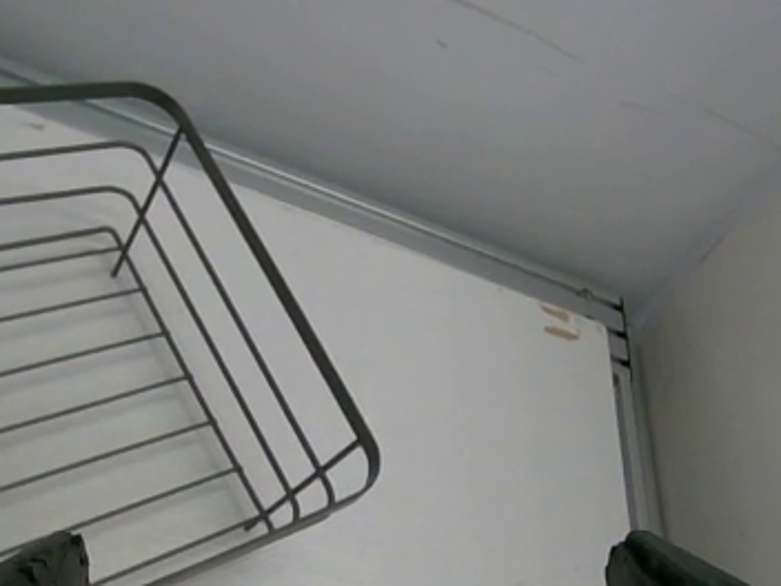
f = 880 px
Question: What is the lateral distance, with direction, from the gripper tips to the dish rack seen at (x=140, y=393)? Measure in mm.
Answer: left: 115 millimetres

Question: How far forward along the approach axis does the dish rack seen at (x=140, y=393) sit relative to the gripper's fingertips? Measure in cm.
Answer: 24.7 centimetres

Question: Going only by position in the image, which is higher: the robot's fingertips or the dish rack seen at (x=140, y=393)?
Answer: the dish rack seen at (x=140, y=393)

